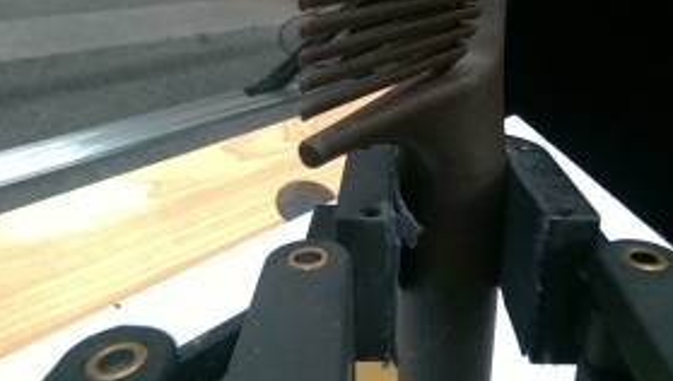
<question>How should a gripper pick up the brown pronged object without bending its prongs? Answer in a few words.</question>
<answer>Grip it by the handle</answer>
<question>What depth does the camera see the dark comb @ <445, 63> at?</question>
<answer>8.1 centimeters</answer>
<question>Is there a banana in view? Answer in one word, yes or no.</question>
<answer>No</answer>
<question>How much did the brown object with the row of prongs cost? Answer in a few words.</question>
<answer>Can't tell from the photo</answer>
